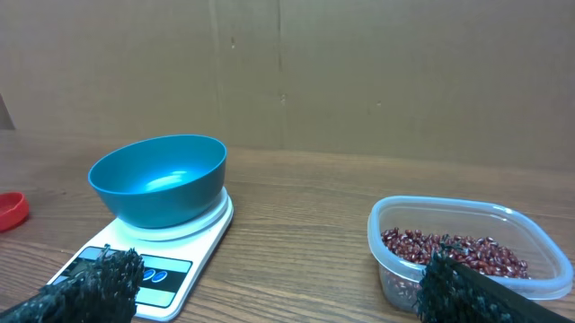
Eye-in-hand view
Sliding the blue bowl @ <156, 179> straight sideways out of the frame, which way is the shorter trip, right or left?
Left.
To spot the blue bowl @ <156, 179> near the beginning of an edge-to-edge sweep of the photo, should the sweep begin at the right or left edge?
Left.
